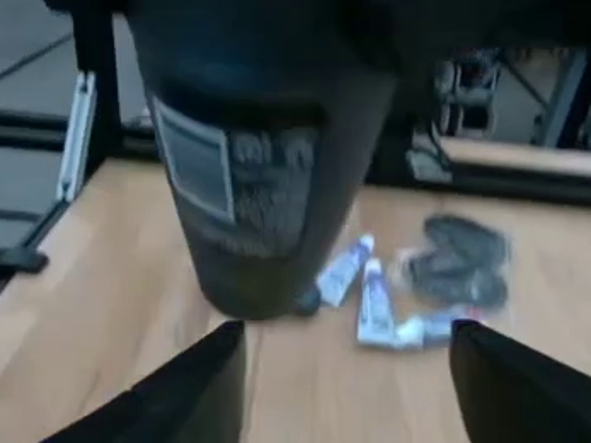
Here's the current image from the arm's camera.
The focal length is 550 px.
Please tell me whether the point at (511, 19) or the point at (276, 339) is farther from the camera. The point at (276, 339)
Please tell me whether the point at (11, 438) or the point at (111, 437) is farther from the camera. The point at (11, 438)
Please tell me whether the point at (368, 329) or the point at (477, 24) is farther from the camera. The point at (368, 329)
So how far away from us is the point at (363, 341) in this picture? No need to be exact. 463 millimetres
Now find how far the point at (111, 437) is from the point at (511, 19). No need to be exact. 93 millimetres
